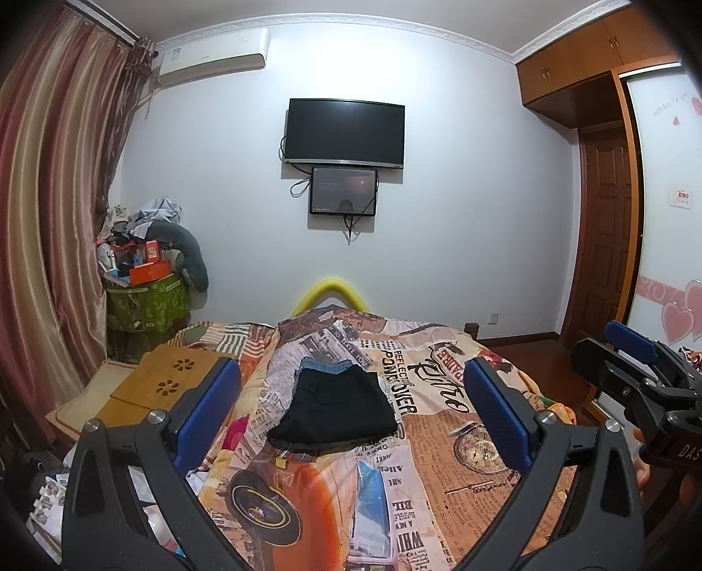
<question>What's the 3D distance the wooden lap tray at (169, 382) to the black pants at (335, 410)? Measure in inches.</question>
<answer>21.0</answer>
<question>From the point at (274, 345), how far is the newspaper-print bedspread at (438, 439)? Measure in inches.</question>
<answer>25.7</answer>
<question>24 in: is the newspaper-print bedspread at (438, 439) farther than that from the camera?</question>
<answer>Nope</answer>
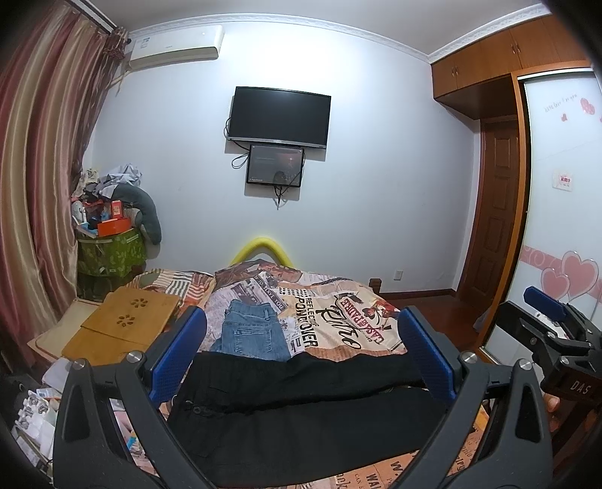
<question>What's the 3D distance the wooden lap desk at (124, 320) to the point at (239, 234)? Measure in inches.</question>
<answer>46.9</answer>
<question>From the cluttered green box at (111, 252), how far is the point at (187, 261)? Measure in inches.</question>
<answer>26.1</answer>
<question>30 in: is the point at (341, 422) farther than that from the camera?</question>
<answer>Nope</answer>
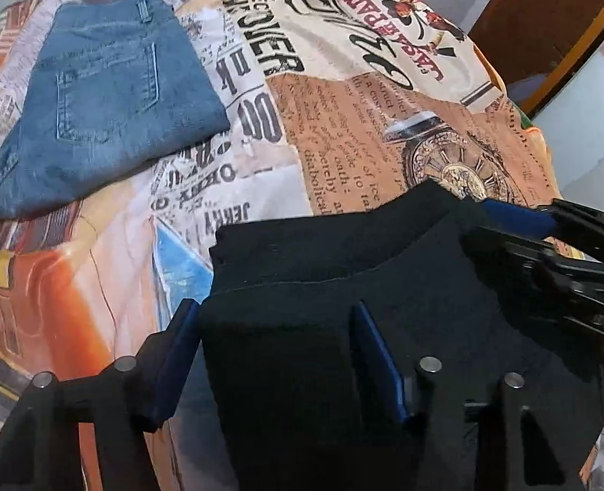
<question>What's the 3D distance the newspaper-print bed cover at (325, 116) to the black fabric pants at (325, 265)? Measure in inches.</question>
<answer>5.9</answer>
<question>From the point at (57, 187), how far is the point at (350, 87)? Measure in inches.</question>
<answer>11.2</answer>
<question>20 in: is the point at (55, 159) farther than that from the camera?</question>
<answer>Nope</answer>
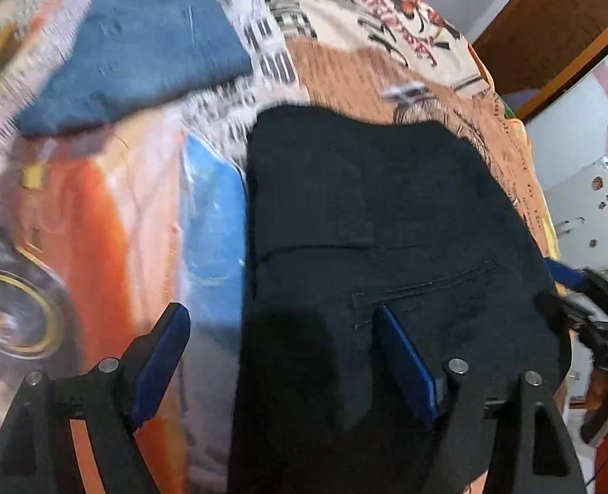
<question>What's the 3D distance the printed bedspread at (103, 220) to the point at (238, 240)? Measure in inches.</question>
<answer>4.6</answer>
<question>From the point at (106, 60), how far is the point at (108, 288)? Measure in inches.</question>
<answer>9.8</answer>
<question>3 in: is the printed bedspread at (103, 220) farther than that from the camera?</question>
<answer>Yep</answer>
